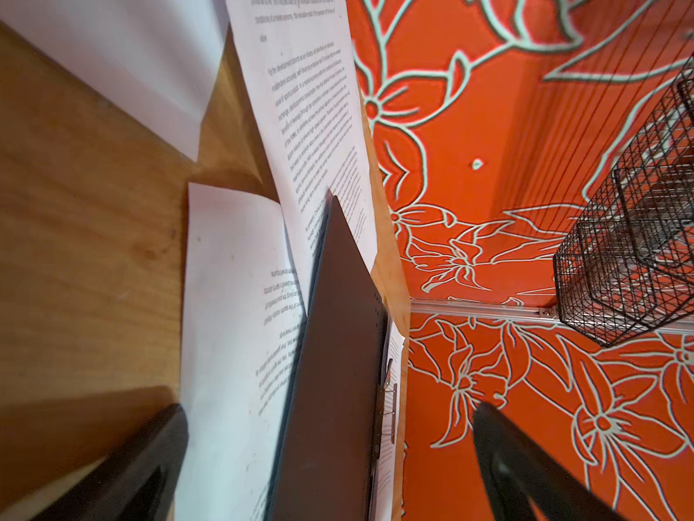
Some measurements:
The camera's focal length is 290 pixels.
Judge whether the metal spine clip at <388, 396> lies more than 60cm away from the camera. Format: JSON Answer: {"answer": false}
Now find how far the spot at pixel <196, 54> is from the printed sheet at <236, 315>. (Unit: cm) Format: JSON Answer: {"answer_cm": 9.3}
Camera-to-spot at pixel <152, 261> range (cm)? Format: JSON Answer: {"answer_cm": 8.3}
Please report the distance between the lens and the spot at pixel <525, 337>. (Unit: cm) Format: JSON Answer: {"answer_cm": 86.8}
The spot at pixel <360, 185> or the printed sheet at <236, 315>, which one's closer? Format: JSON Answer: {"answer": "printed sheet at <236, 315>"}
